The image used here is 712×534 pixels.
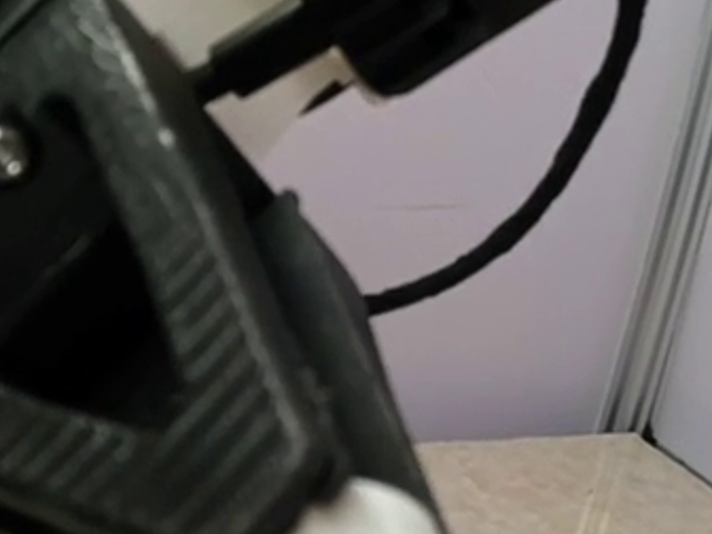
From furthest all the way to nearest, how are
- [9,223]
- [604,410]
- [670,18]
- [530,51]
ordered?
[604,410]
[670,18]
[530,51]
[9,223]

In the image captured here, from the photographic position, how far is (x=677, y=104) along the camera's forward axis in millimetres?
911

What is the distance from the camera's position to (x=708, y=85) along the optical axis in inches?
35.42

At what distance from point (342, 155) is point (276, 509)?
0.692m

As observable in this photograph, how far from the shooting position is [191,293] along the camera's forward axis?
0.105 meters

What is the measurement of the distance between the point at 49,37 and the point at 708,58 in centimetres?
85.2

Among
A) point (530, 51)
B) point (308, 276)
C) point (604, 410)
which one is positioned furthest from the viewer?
point (604, 410)

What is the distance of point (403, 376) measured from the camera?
2.844ft

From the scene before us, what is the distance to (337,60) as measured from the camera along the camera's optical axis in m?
0.179

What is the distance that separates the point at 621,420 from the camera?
3.225 ft

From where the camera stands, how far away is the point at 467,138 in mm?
820

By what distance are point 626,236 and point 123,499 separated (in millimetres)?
877

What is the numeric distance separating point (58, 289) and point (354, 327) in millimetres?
39

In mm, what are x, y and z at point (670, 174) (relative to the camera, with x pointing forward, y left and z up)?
(926, -275, 81)

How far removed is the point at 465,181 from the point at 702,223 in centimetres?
24.0

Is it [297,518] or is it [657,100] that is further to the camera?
[657,100]

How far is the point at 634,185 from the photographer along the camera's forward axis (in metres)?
0.918

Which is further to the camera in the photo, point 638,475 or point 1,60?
point 638,475

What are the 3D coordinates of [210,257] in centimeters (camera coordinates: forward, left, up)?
(10.7, 1.4, 0.1)

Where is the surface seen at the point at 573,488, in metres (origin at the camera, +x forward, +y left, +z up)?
(0.802, -0.165, -0.167)

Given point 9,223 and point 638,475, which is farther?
point 638,475

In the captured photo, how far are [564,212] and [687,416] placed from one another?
219mm

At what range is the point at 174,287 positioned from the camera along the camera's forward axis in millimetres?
106
